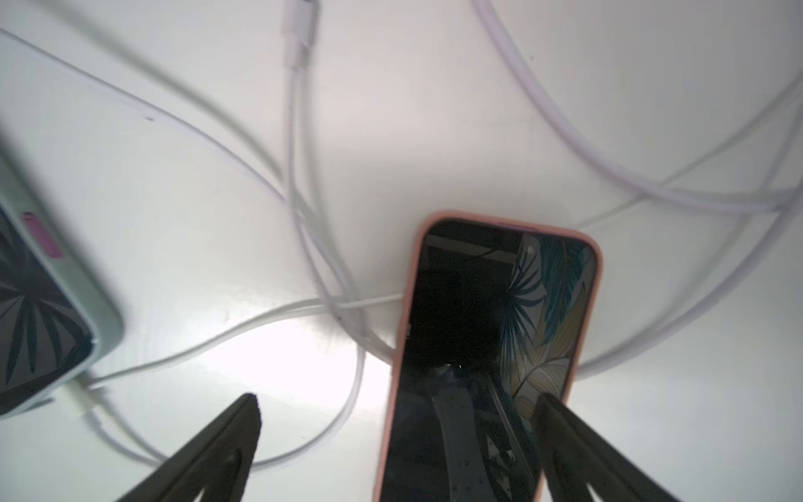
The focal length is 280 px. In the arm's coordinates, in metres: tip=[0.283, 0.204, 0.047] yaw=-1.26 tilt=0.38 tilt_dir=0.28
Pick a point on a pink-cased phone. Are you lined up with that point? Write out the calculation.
Pink-cased phone: pixel (490, 347)
Where the gripper would land: (396, 372)
Error right in the picture ≈ 0.038 m
Error up in the picture ≈ 0.012 m
Picture right, in the arm's axes = (cos(yaw), sin(yaw)) = (cos(-1.26), sin(-1.26)) = (0.306, -0.952)
Picture up, in the arm's axes = (-sin(yaw), cos(yaw)) = (0.952, 0.306)
Move = error right · picture right + error up · picture up = 0.038 · (0.306, -0.952) + 0.012 · (0.952, 0.306) = (0.023, -0.033) m
Target = tip + move = (0.283, 0.204) + (0.023, -0.033) = (0.306, 0.171) m
Length of the move = √(0.023² + (-0.033)²) = 0.040 m
Lined up (within 0.02 m)? 0.040 ≥ 0.02, so no
